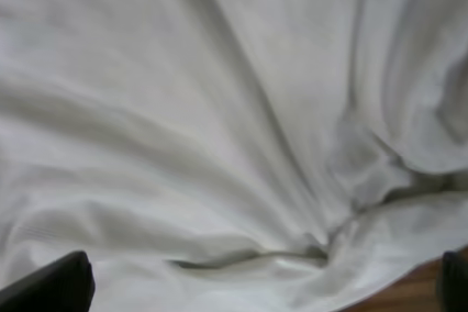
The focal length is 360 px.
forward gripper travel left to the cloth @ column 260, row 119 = 0.096 meters
